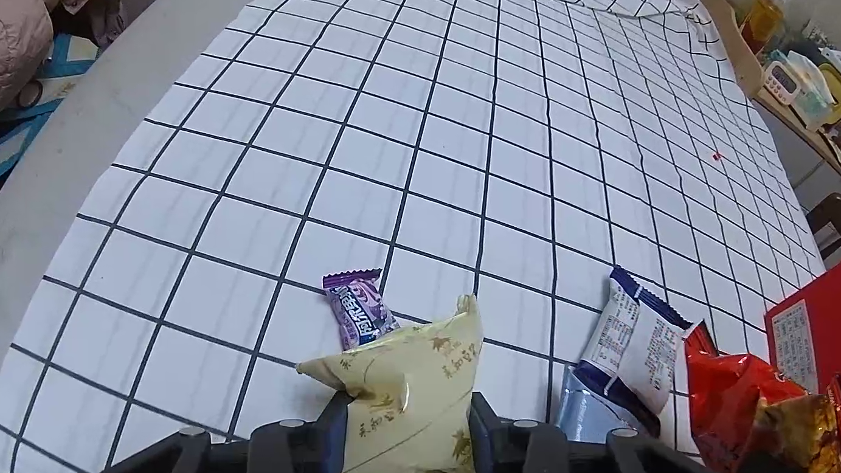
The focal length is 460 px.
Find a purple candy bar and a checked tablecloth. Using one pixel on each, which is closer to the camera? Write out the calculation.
Purple candy bar: pixel (359, 308), depth ≈ 20.6 cm
Checked tablecloth: pixel (413, 132), depth ≈ 28.2 cm
Depths: 20.6 < 28.2
Closer: purple candy bar
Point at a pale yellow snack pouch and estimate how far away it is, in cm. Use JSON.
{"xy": [407, 392], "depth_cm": 13.4}
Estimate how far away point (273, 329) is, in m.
0.200
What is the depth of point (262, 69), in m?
0.277
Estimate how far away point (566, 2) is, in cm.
49.3
